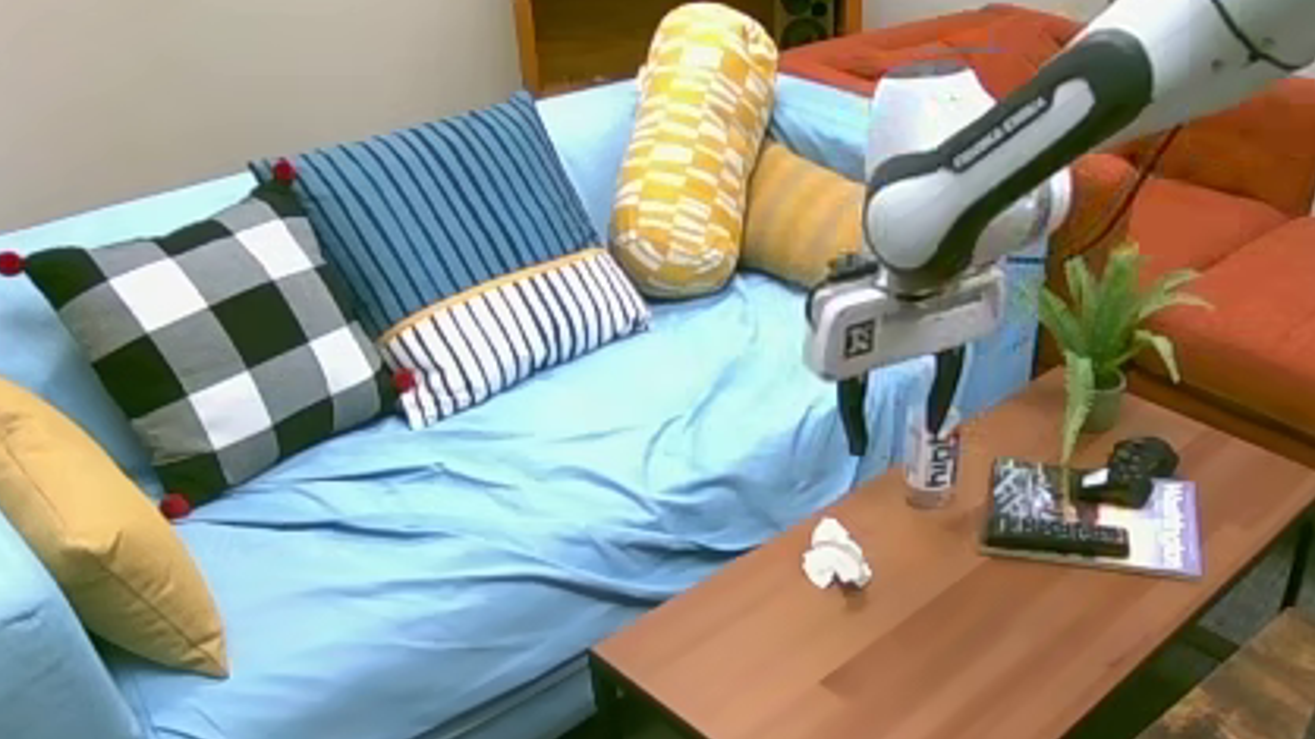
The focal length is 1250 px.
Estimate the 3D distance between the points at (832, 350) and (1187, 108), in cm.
36.9
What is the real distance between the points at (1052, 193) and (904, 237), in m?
0.135
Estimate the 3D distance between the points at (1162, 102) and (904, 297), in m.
0.329
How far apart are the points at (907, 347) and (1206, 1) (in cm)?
42.4
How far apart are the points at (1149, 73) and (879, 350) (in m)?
0.377
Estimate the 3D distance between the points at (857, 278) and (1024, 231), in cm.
16.3
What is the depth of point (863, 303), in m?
1.050
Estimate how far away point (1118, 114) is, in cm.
78.1
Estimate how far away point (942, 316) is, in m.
1.110
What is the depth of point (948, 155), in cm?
85.8
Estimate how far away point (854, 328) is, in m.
1.062
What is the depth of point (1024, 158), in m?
0.826
